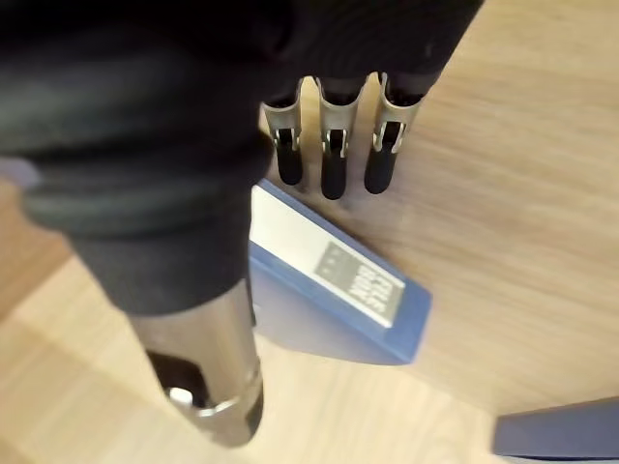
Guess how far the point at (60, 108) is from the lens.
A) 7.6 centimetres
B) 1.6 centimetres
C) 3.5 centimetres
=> C
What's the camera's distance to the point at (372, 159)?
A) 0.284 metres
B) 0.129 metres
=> B
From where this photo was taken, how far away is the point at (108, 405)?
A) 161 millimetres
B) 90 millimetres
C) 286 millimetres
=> C
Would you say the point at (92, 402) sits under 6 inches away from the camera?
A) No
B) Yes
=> A
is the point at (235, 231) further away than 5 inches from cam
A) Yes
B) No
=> B
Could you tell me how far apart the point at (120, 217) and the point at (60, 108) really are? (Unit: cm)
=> 1.5 centimetres
